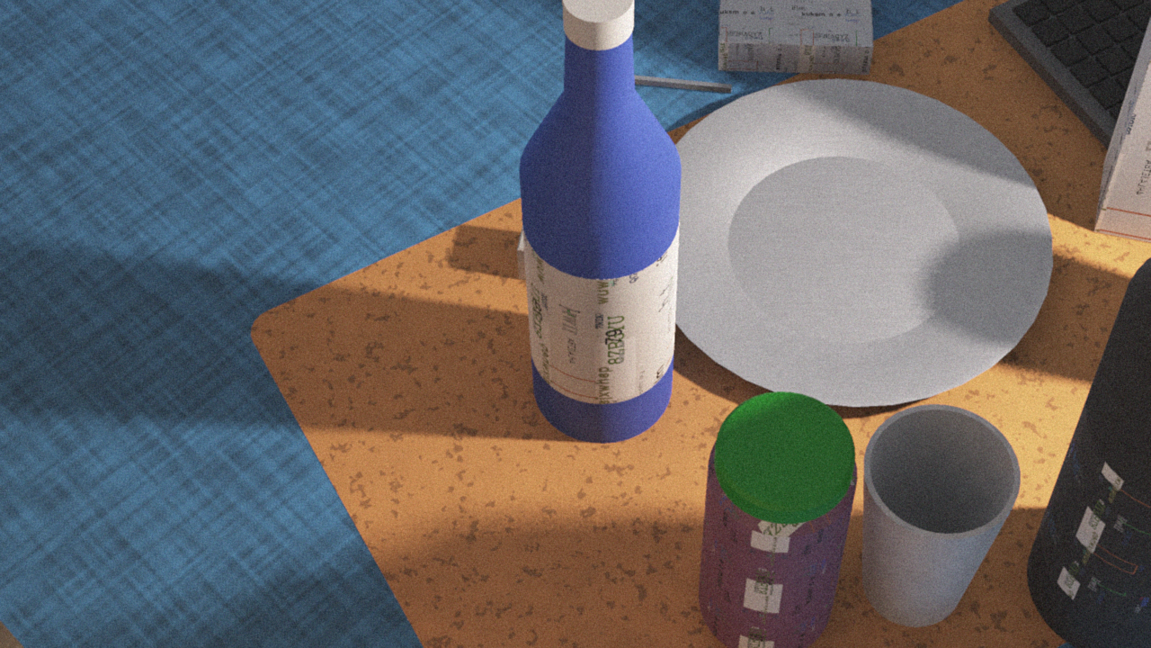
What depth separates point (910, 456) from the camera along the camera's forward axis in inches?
37.68

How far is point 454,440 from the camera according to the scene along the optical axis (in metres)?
1.057

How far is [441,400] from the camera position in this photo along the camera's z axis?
1.071 metres

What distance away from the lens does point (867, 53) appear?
46.51 inches

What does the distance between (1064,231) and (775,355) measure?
0.194 meters

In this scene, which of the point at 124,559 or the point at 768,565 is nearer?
the point at 768,565

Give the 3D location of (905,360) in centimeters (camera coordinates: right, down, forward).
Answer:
(17.9, 2.0, 106.8)

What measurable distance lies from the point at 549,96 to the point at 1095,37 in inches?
13.05

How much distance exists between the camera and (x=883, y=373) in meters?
1.062

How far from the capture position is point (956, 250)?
111.7 centimetres

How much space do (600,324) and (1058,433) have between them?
0.269 metres

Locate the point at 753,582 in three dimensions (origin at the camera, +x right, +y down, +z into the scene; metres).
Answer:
(0.083, 0.120, 0.912)

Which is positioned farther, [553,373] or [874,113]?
[874,113]

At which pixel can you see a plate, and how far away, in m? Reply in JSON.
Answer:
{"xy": [855, 243], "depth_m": 1.121}

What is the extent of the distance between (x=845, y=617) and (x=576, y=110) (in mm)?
304

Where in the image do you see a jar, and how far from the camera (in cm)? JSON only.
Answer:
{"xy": [775, 521], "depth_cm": 86.5}

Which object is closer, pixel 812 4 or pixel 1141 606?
pixel 1141 606

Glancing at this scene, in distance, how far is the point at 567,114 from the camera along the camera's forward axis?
0.876 m

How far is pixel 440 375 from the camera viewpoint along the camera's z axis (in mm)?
1080
